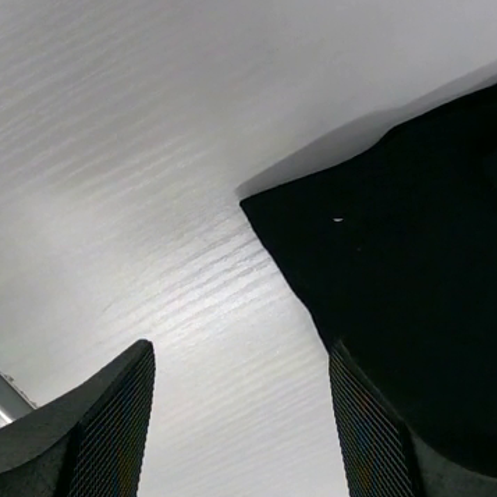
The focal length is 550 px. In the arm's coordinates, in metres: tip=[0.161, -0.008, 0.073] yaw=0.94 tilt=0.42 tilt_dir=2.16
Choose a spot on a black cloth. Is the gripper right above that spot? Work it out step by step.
Black cloth: at (496, 258)
Where the gripper would land: (214, 261)
Error right in the picture ≈ 0.111 m
Error up in the picture ≈ -0.002 m
Picture right, in the arm's axes = (cos(yaw), sin(yaw)) = (cos(0.94), sin(0.94)) = (0.590, 0.808)
Picture up, in the arm's axes = (-sin(yaw), cos(yaw)) = (-0.808, 0.590)
Move = error right × picture right + error up × picture up = 0.111 × (0.590, 0.808) + (-0.002) × (-0.808, 0.590) = (0.067, 0.089) m
Goal = tip + move = (0.161, -0.008) + (0.067, 0.089) = (0.228, 0.081) m
Length of the move = √(0.067² + 0.089²) = 0.111 m
Lined up (within 0.02 m)? 0.111 ≥ 0.02, so no
